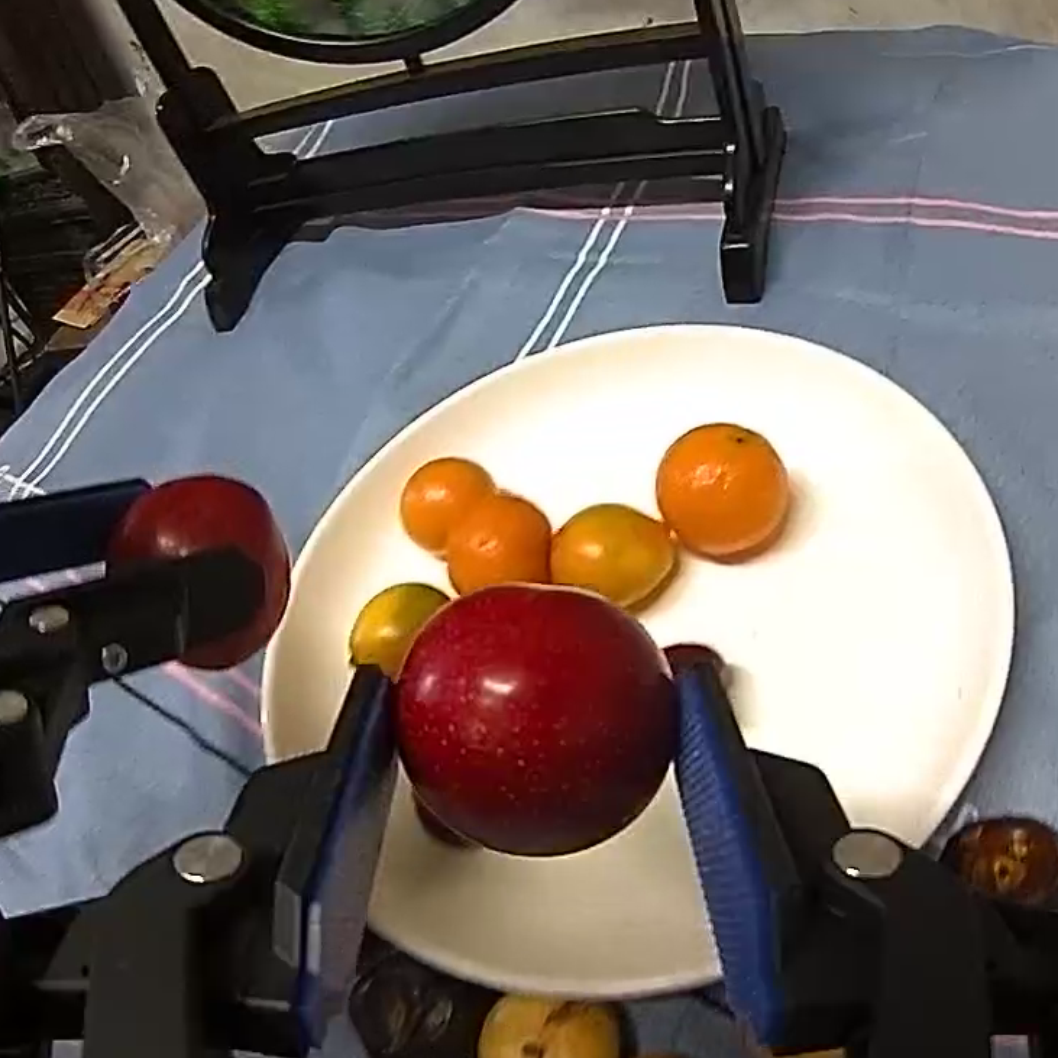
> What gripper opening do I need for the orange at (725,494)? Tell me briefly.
Somewhere near 44 mm.
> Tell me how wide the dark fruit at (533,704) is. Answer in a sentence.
That'd be about 36 mm.
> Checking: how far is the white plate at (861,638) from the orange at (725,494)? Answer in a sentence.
My estimate is 66 mm.
